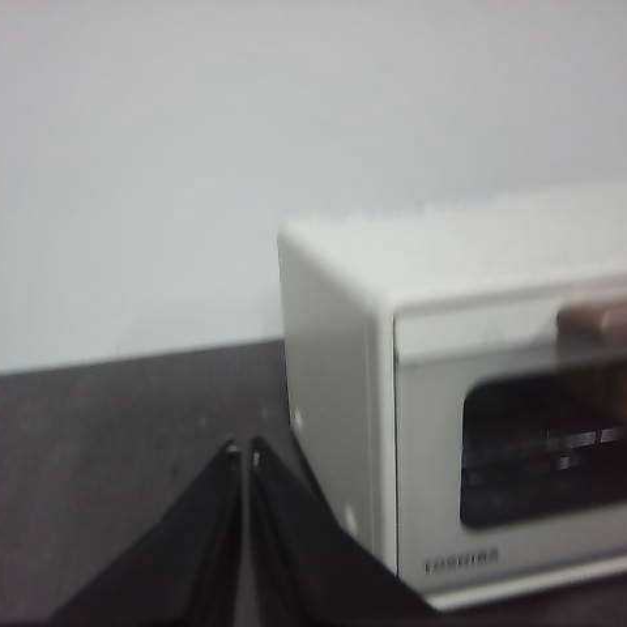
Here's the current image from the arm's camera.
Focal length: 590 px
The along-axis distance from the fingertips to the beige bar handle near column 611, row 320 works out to 10.9cm.
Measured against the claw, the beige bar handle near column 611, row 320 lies right.
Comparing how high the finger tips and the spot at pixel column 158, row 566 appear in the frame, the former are higher.
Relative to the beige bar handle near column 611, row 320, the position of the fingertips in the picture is lower.
